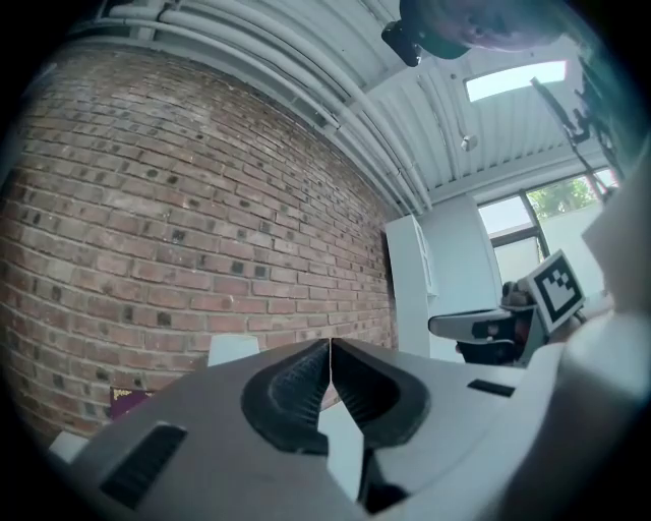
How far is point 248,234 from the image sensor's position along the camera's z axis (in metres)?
0.509

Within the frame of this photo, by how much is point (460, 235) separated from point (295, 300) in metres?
2.341

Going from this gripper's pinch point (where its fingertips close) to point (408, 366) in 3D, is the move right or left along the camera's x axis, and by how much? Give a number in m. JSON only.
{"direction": "right", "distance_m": 0.033}

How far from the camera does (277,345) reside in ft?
1.603

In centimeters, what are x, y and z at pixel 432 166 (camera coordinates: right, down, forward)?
(142.2, -126.9, 159.7)

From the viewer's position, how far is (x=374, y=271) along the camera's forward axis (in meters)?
1.111

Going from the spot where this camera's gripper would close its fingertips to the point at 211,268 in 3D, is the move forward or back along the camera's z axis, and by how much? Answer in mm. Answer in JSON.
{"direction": "forward", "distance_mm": 290}

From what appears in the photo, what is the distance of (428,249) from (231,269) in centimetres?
176.4

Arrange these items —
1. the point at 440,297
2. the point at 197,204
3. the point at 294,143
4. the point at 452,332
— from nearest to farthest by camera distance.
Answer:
the point at 452,332, the point at 197,204, the point at 294,143, the point at 440,297

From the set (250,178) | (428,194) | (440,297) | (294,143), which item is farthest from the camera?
(428,194)

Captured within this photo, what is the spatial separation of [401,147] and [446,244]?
1.479 metres

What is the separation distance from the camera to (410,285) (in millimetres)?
1065

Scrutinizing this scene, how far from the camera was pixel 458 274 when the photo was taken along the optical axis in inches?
64.88

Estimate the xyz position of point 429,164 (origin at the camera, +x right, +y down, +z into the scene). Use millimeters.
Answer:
(1354, -1270, 1571)

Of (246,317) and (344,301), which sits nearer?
(246,317)

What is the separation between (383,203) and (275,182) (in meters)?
1.431

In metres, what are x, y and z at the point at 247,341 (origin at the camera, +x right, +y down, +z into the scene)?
(-0.182, 0.186, 0.310)

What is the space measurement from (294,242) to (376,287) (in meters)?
0.724

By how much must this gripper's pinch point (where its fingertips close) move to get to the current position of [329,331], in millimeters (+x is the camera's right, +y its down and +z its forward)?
(7, 271, 564)

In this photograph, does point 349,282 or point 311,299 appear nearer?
point 311,299

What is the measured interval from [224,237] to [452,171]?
2698mm

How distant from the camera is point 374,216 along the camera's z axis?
53.30 inches

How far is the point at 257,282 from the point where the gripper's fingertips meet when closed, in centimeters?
45.8

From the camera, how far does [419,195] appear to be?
6.130 ft

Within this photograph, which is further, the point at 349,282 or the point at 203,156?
the point at 349,282

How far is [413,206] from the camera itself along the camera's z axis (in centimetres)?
189.1

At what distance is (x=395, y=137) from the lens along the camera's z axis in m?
1.021
